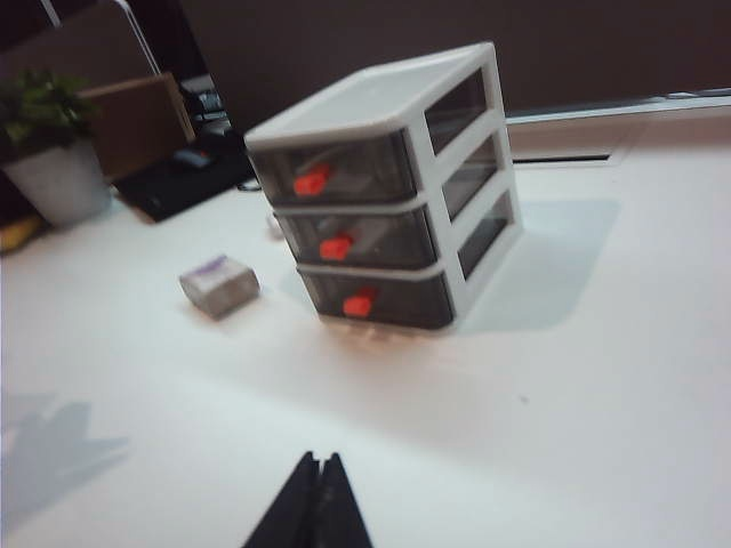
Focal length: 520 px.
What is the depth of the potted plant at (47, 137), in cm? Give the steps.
Physical span ~ 26.6 cm
Opposite edges: (35, 71), (63, 224)
Span in the image = sqrt((63 - 35)**2 + (224 - 71)**2) = 156 px
Depth = focal length * physical span / span in the image = 520 * 26.6 / 156 = 88.7 cm
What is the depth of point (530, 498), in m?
0.248
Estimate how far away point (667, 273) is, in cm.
35.9
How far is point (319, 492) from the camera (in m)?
0.092
